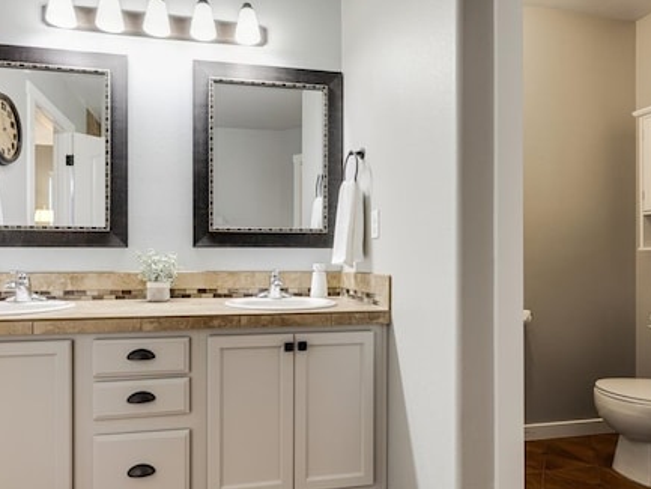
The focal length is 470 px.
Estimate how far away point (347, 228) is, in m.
2.05
